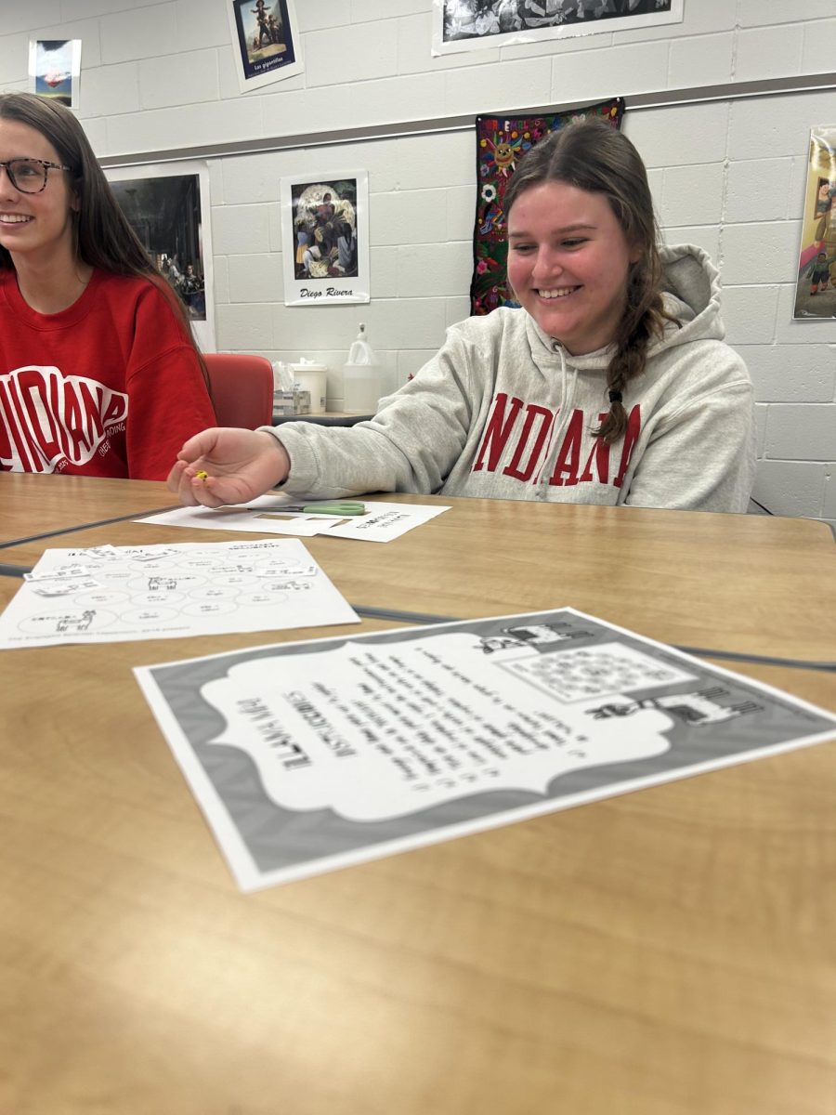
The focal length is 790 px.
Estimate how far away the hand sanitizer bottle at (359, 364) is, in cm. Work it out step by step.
Edges: (362, 324), (362, 414)
True size parallel to the image plane ≈ 32.2 cm
Apparent size = 414 − 324 = 90 px
Depth = focal length × true size ÷ apparent size = 790 × 32.2 ÷ 90 = 282.6 cm
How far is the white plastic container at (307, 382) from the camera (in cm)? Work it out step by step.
Edges: (305, 358), (322, 415)
True size parallel to the image plane ≈ 21.2 cm
Apparent size = √((322 − 305)² + (415 − 358)²) = 59 px
Depth = focal length × true size ÷ apparent size = 790 × 21.2 ÷ 59 = 283.9 cm
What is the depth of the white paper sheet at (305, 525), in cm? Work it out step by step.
Edges: (154, 515), (426, 523)
True size parallel to the image plane ≈ 31.3 cm
Apparent size = √((426 − 154)² + (523 − 515)²) = 272 px
Depth = focal length × true size ÷ apparent size = 790 × 31.3 ÷ 272 = 90.9 cm
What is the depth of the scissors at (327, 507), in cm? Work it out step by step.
Edges: (279, 508), (365, 508)
True size parallel to the image plane ≈ 10.4 cm
Apparent size = 365 − 279 = 86 px
Depth = focal length × true size ÷ apparent size = 790 × 10.4 ÷ 86 = 95.5 cm
